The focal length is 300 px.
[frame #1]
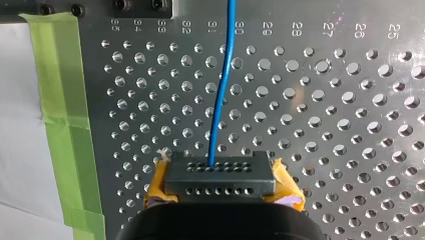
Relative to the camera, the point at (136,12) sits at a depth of 22.7 centimetres.
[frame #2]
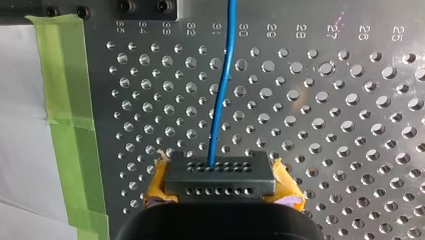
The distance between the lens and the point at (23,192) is 33.9 centimetres.
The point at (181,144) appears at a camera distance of 26.4 centimetres.
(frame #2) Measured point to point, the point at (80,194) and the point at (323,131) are 24.6 centimetres apart.
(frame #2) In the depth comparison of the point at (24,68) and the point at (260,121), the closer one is the point at (260,121).
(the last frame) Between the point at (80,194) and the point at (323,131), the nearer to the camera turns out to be the point at (323,131).
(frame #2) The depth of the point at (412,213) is 22.7 centimetres.
